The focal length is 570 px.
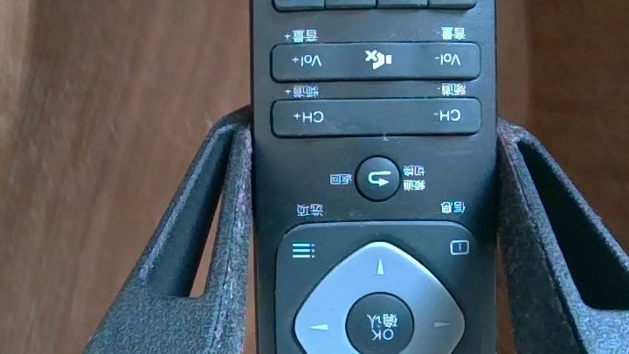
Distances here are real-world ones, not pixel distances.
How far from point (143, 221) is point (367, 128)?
150mm

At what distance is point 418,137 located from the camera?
114 mm

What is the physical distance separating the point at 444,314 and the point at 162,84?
0.525 feet

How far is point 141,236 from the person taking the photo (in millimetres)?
238

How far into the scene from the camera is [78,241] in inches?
9.37

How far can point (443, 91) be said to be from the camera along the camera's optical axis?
0.374ft

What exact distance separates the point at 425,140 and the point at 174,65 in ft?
0.471

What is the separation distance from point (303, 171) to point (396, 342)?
38mm

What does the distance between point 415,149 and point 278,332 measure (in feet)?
0.147

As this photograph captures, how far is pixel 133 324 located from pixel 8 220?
0.627 feet

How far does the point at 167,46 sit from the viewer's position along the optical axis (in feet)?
0.745

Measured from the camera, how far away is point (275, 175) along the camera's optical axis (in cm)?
11.6

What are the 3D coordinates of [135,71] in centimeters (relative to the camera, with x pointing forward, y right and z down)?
(22.8, -7.2, -4.3)

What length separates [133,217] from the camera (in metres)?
0.236

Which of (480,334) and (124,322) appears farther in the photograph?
(480,334)

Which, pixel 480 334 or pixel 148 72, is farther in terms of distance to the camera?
pixel 148 72

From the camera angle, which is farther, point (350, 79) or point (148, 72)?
point (148, 72)

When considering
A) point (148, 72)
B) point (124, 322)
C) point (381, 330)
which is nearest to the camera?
point (124, 322)

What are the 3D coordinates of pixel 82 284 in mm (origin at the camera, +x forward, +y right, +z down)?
(241, -97, 45)

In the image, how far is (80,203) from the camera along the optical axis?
23.6cm

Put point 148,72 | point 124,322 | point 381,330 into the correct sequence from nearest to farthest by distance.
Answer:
point 124,322
point 381,330
point 148,72

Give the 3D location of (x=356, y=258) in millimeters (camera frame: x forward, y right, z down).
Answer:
(112, 8, 16)

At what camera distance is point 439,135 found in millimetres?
114
